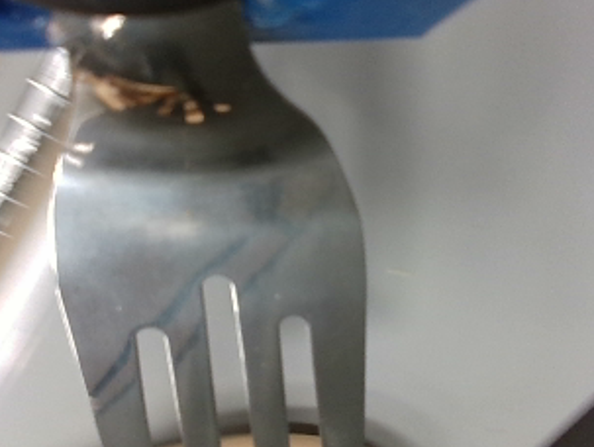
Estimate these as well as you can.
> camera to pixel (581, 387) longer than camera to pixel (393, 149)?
yes
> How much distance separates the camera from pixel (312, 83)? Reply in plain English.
The picture puts pixel (312, 83) at a depth of 5.8 inches.
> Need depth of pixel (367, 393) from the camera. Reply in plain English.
Seen from the camera, pixel (367, 393) lies at a depth of 7.8 inches.
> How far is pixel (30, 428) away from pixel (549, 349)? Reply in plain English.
Measured point to point, pixel (30, 428) and pixel (549, 349) are 6.6 inches apart.
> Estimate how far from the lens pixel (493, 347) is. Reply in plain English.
The picture puts pixel (493, 347) at a depth of 7.7 inches.
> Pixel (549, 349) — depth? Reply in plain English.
The estimated depth of pixel (549, 349) from the camera is 7.8 inches.
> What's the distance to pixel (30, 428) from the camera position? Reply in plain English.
Along the camera's viewing axis, pixel (30, 428) is 7.4 inches out.
